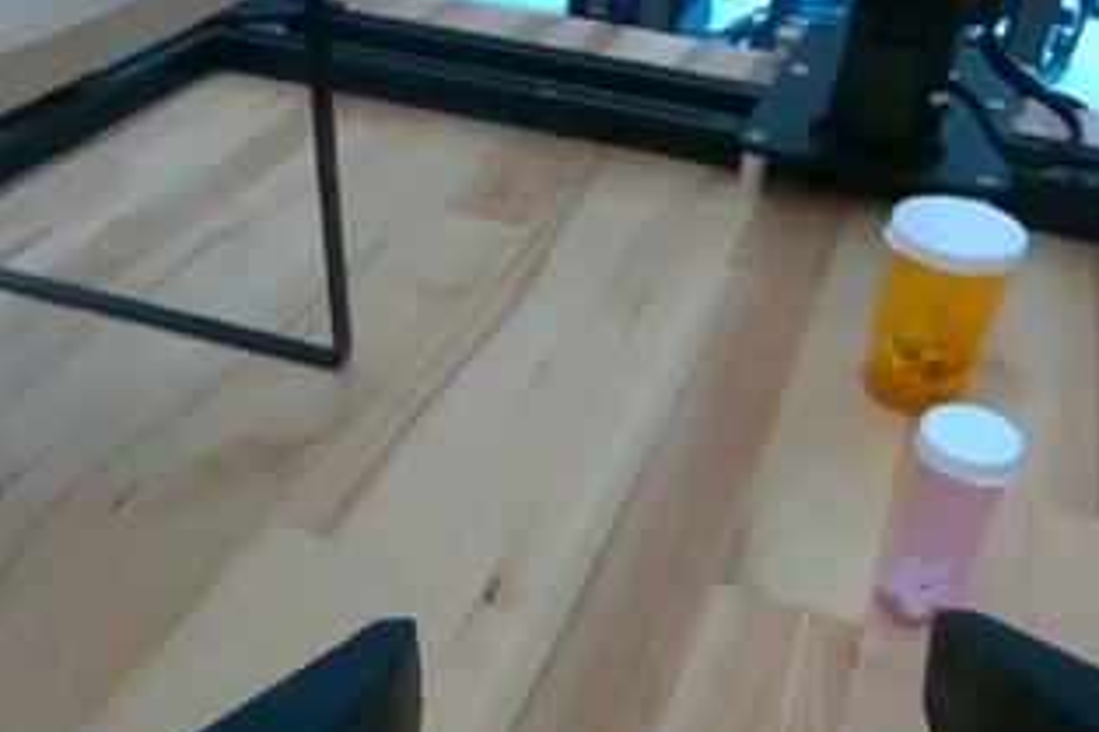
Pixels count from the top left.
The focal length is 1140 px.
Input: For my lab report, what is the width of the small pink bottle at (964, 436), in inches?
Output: Somewhere near 0.9 inches.
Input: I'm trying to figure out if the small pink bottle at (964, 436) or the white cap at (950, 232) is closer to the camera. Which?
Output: The small pink bottle is closest.
